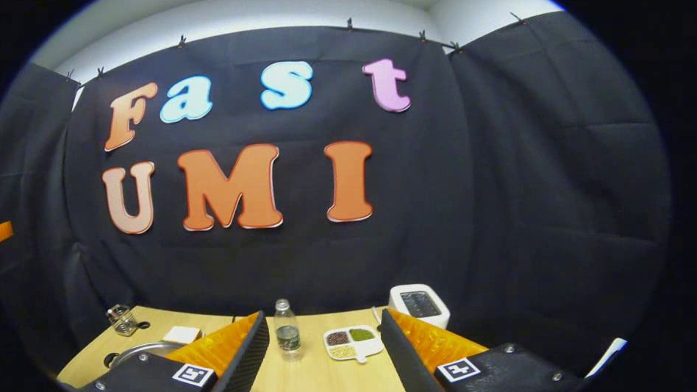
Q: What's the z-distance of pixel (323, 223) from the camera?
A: 78.9 cm.
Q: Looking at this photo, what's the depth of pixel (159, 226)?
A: 63.2 cm.
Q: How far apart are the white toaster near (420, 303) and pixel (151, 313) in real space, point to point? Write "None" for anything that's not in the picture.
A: 92.6 cm.
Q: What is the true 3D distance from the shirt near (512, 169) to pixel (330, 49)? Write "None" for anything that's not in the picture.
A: None
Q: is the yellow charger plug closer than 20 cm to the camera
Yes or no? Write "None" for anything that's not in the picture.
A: None
